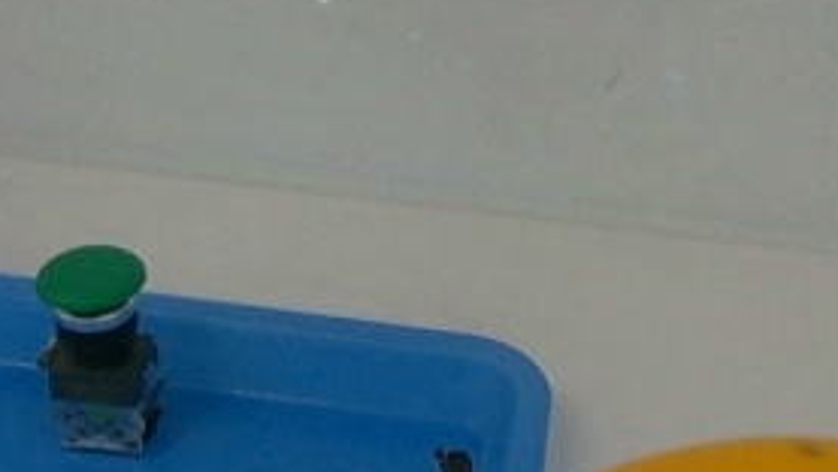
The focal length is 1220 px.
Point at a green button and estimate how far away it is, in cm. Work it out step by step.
Location: (86, 279)
Opposite edges: (37, 281), (143, 281)
Size in the image = 143 - 37 = 106 px
Actual size ≈ 3.7 cm
Depth = focal length × actual size / size in the image = 1220 × 3.7 / 106 = 42.6 cm
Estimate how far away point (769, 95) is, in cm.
63.8
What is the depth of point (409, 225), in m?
0.627
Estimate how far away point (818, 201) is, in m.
0.652
